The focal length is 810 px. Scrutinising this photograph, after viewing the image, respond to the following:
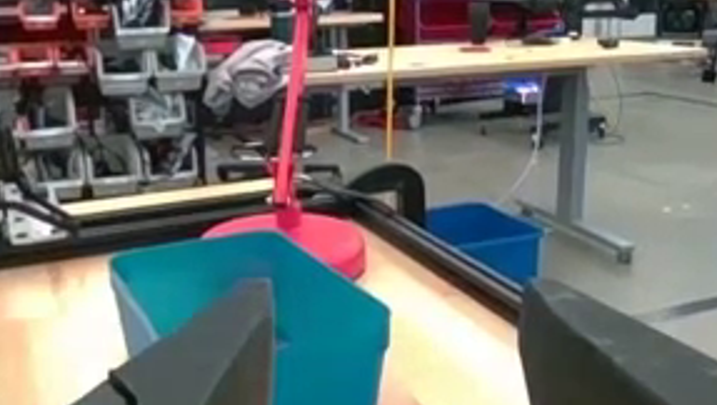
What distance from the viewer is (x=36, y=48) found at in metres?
2.24

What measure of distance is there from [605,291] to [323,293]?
2.31 meters

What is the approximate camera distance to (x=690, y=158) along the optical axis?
4177mm

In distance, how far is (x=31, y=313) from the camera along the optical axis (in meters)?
0.61

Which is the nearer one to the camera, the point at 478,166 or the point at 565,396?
the point at 565,396

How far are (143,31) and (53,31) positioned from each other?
26.4 centimetres

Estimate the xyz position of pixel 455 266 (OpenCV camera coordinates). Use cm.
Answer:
(7.9, 5.1, 67.4)

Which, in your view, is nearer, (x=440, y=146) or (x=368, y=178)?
(x=368, y=178)

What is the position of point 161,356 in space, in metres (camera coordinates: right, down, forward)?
(-0.020, 0.015, 0.080)

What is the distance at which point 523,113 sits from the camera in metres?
4.82

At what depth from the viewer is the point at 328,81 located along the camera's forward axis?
233.6 centimetres

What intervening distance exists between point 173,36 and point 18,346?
1.81 meters

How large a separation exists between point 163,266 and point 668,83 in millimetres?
5707

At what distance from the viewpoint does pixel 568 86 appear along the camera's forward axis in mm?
3005

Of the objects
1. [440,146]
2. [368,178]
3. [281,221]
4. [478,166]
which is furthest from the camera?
[440,146]

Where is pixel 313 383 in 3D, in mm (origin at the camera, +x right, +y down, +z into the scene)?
(-24, 95, 432)

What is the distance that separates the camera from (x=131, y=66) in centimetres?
227.3

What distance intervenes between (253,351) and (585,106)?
307.3 cm

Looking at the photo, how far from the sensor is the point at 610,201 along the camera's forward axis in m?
3.54

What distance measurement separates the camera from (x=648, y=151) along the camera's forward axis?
4365 millimetres

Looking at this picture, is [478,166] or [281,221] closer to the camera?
[281,221]

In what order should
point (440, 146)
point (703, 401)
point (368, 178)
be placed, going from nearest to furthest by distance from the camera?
point (703, 401)
point (368, 178)
point (440, 146)

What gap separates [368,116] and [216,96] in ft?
6.88
